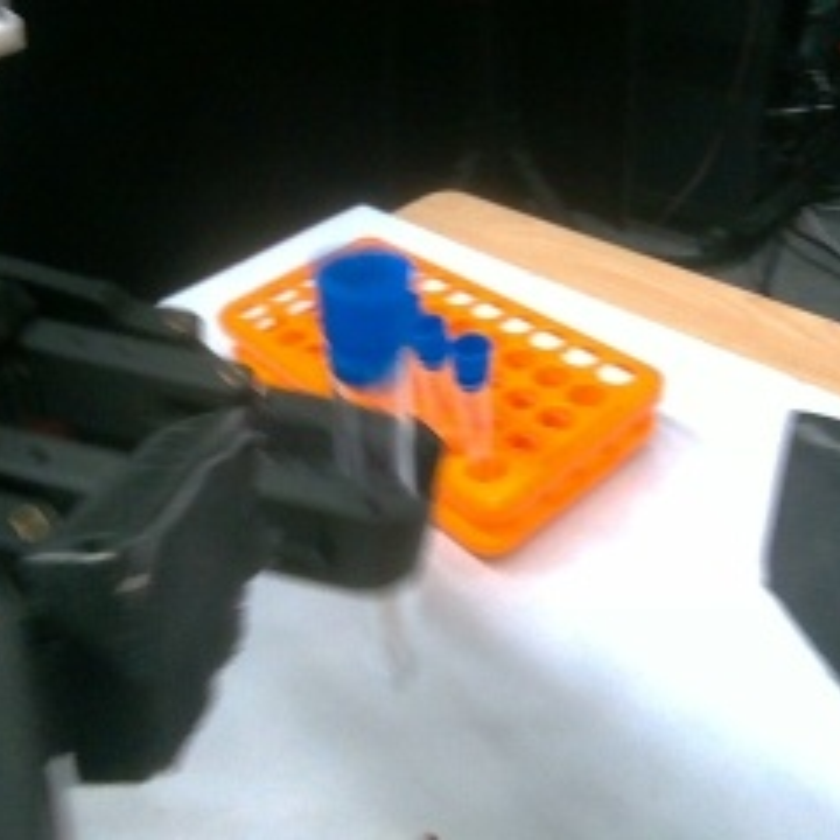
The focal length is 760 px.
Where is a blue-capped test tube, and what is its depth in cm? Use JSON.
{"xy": [362, 278], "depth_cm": 12.0}
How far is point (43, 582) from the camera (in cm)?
6.4
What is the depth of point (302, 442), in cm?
16.4
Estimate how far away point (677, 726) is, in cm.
28.5
